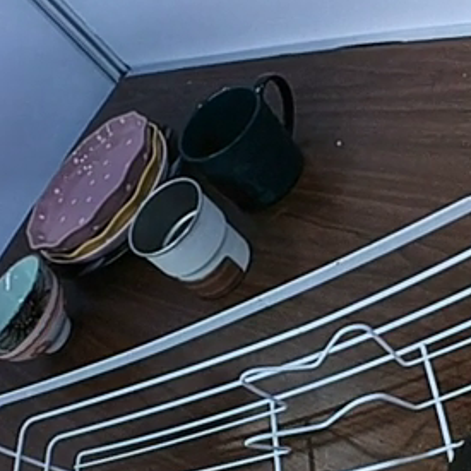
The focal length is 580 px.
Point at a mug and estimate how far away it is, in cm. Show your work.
Pixel: (244, 166)
Opposite edges: (225, 90), (264, 205)
Apparent size = sqrt((264 - 225)^2 + (205 - 90)^2) = 121 px
True size: about 11.4 cm
Distance from the camera = focal length * true size / apparent size = 580 * 11.4 / 121 = 54.6 cm
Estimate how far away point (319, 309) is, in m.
0.43
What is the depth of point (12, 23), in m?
0.89
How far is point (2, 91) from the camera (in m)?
0.88
